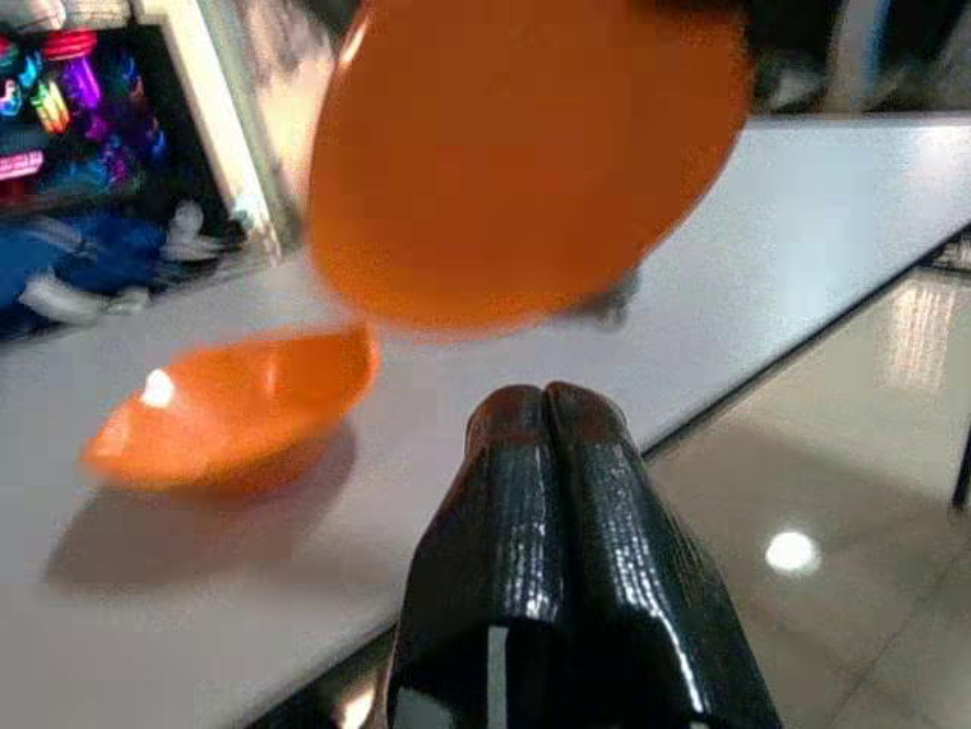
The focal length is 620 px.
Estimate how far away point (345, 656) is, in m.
0.277
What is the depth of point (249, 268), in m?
0.858
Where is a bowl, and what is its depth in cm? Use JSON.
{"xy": [229, 416], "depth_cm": 45.2}
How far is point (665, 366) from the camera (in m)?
0.448
